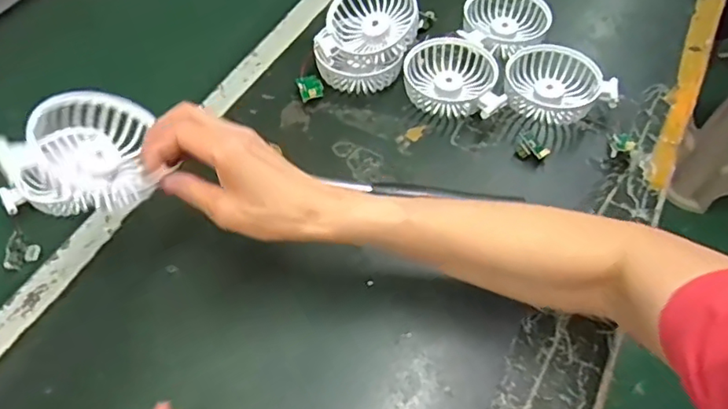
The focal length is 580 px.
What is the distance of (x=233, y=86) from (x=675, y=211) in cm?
111.4

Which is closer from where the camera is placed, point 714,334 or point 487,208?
point 714,334

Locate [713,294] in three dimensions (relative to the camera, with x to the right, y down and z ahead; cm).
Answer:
(17.1, 4.4, 28.2)

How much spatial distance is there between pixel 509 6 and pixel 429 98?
175 mm

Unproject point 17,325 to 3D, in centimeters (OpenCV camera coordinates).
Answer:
(-27.3, 9.5, 45.4)

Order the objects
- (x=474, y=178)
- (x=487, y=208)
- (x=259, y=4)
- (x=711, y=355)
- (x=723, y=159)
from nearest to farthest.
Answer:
(x=711, y=355) → (x=487, y=208) → (x=474, y=178) → (x=259, y=4) → (x=723, y=159)

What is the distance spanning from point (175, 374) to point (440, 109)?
33.3cm

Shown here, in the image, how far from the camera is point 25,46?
30.71 inches

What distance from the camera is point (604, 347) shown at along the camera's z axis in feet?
1.407

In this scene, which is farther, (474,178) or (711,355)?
(474,178)

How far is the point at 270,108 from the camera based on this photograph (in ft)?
1.880

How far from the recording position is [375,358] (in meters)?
0.422

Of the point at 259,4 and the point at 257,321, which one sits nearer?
the point at 257,321

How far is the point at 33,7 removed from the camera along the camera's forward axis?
2.586 ft

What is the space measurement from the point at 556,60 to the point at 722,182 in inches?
35.65

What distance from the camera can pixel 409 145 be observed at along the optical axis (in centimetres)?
54.1

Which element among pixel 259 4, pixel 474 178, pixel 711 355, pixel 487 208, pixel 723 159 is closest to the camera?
pixel 711 355

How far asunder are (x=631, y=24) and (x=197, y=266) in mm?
542

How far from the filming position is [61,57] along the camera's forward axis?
2.639 feet

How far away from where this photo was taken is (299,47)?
59.9cm

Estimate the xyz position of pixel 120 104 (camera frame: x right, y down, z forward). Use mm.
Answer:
(-182, -75, 431)

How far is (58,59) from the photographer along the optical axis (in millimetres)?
801

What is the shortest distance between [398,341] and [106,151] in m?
0.253
